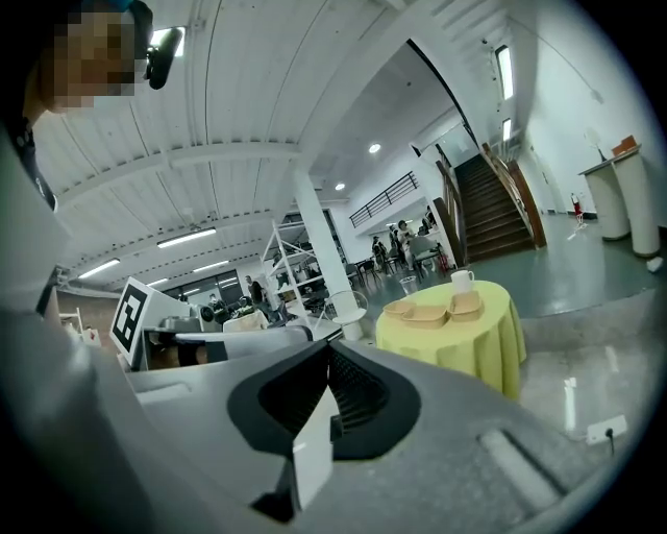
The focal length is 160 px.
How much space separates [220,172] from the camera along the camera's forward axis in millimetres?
1794

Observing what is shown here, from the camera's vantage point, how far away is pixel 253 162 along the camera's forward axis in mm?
1924

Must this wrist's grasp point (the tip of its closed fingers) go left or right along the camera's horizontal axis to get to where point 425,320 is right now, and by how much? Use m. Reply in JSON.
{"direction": "right", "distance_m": 0.346}

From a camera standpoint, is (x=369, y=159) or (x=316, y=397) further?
(x=369, y=159)

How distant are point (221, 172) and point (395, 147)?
739.9 centimetres

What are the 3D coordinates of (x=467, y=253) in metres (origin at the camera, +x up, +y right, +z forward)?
(0.150, 2.483, 2.323)

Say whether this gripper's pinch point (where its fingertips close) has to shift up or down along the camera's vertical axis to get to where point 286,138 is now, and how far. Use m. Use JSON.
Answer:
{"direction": "up", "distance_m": 1.702}

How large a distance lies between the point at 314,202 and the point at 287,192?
817 mm

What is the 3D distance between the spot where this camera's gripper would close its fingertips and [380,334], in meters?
0.608

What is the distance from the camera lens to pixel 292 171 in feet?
7.366

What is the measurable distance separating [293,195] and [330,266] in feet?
4.887

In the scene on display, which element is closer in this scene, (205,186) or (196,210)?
(205,186)

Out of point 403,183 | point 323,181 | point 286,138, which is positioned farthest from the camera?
point 323,181

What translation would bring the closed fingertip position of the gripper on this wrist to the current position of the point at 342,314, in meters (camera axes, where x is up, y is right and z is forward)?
(-0.688, 0.177, 2.056)

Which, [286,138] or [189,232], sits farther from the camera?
[189,232]

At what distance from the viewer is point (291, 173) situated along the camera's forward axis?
230.5cm

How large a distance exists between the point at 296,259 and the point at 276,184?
4.798 ft

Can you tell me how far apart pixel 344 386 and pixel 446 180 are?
495.4 centimetres

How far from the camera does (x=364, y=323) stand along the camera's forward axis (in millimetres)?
2025

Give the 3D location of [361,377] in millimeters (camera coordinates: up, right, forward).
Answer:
(-63, 17, 74)

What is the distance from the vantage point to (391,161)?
20.915ft

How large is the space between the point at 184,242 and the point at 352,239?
7.087 meters

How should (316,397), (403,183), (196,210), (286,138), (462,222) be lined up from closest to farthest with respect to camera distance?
(316,397), (286,138), (196,210), (462,222), (403,183)

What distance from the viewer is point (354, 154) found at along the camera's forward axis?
6.151m

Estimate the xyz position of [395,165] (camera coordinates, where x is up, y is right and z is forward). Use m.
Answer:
(4.482, 3.010, 6.307)

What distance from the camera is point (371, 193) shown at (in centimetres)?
755.9

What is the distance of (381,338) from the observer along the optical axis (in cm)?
59.5
